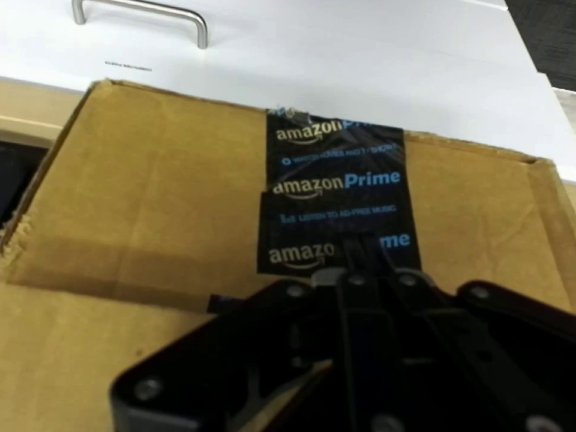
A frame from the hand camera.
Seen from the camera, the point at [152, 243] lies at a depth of 6.5 in.
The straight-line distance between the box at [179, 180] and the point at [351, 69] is 10.6 in.
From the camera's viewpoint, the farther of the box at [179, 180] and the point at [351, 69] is the point at [351, 69].
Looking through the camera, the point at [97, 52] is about 13.7 in away.
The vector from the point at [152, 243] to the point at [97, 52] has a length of 9.9 in.
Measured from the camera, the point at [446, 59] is 17.4 in away.
